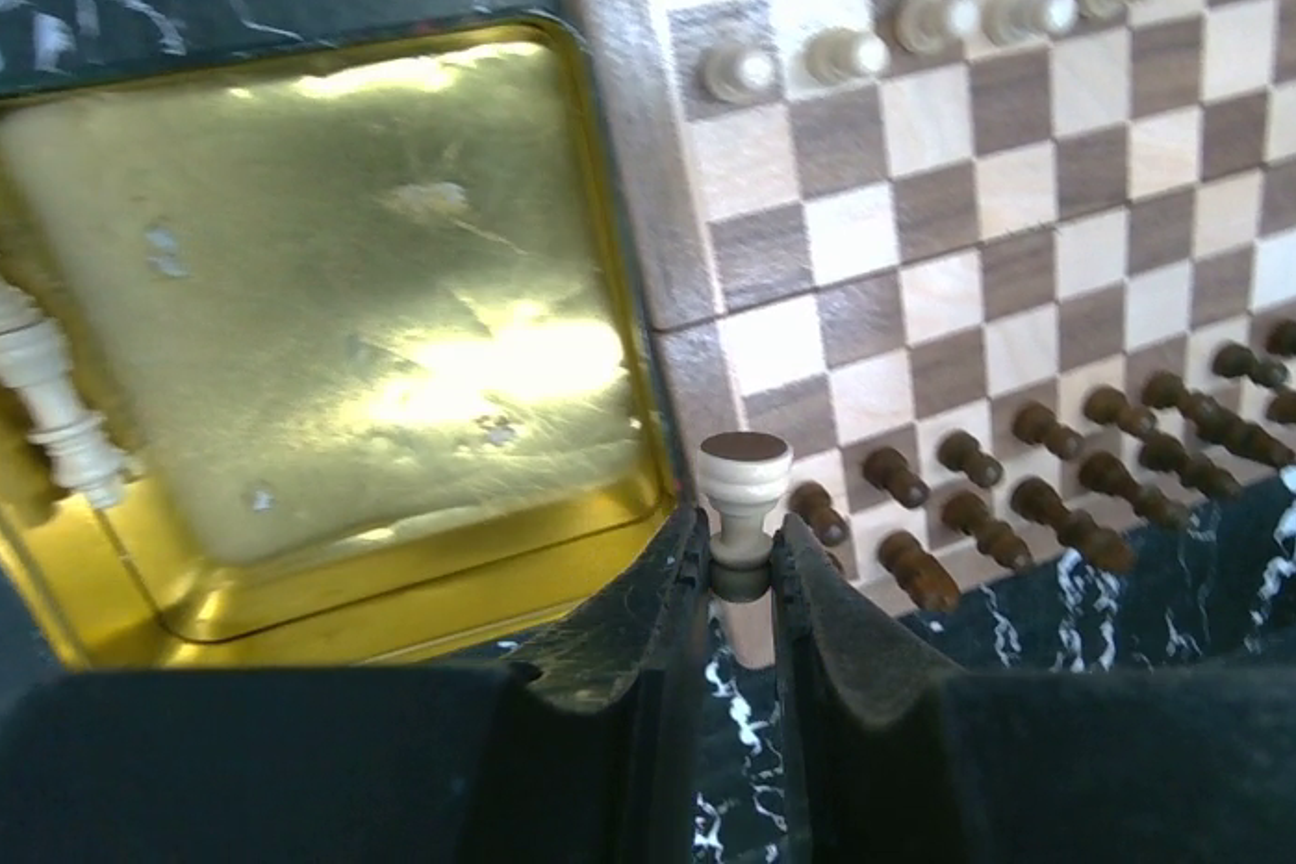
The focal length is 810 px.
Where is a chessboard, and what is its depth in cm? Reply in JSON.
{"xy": [987, 232], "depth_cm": 27.3}
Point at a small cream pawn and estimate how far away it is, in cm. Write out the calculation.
Pixel: (844, 56)
Edge pixels: (807, 56), (889, 56)
Size in the image = 889 - 807 = 82 px
Actual size ≈ 2.5 cm
Depth = focal length · actual size / size in the image = 810 · 2.5 / 82 = 24.7 cm
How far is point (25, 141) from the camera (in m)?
0.20
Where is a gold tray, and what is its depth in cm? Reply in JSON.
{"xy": [304, 232], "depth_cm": 23.0}
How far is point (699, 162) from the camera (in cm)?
23.6
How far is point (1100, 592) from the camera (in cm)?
39.7
